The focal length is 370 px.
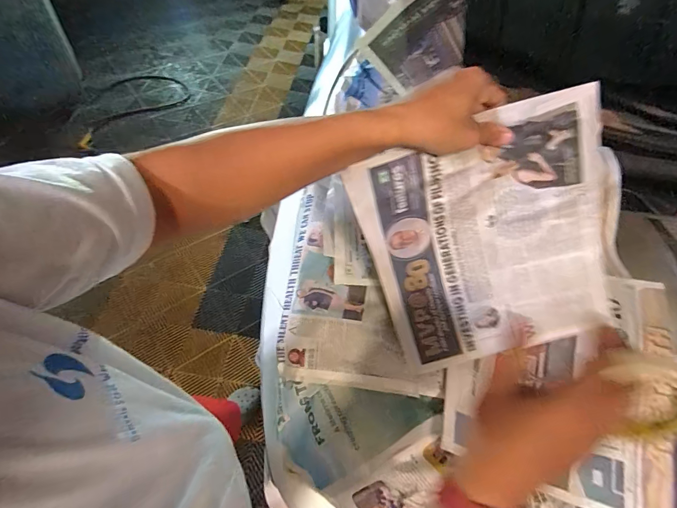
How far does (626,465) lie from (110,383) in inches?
22.50

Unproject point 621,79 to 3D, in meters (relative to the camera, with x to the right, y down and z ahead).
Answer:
(0.573, -0.352, 0.743)

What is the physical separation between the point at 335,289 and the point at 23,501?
39.2cm

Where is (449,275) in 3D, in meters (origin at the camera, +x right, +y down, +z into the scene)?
(0.150, 0.028, 0.495)

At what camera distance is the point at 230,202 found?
0.35 m

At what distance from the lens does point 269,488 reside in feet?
3.02

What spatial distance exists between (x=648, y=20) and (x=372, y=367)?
776 mm

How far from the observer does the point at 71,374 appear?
268 mm

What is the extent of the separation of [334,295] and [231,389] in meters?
1.10

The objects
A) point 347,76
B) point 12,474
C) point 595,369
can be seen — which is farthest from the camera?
point 347,76

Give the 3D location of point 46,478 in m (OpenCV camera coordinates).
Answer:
(-0.167, 0.129, 0.211)

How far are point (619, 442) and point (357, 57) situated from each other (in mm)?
827

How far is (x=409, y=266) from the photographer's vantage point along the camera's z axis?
0.49 metres

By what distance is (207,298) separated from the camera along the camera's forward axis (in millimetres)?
1701

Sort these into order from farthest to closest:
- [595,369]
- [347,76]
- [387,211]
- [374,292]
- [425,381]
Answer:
[347,76] → [374,292] → [425,381] → [387,211] → [595,369]

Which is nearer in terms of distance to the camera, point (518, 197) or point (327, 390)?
point (518, 197)

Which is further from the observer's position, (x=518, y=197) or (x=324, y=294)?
(x=324, y=294)

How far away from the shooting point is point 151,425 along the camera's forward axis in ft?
1.07

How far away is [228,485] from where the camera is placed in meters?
0.42

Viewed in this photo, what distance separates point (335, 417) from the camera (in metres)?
0.49

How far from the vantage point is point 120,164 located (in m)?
0.30

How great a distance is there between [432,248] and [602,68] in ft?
1.98

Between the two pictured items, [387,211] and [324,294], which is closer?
[387,211]
